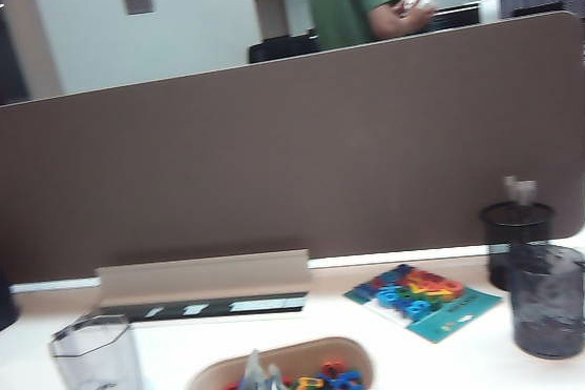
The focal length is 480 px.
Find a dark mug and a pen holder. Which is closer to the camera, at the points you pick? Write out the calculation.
Dark mug: at (546, 278), depth: about 47.5 cm
Pen holder: at (510, 223), depth: about 61.7 cm
Compare the depths: 47.5 < 61.7
Answer: dark mug
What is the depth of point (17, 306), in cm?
79.8
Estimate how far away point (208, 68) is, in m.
2.316
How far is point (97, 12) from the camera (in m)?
1.984
